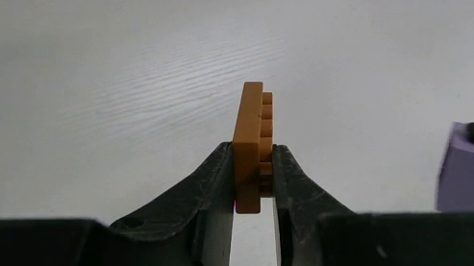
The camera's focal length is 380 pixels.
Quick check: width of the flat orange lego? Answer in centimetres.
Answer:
1.5 centimeters
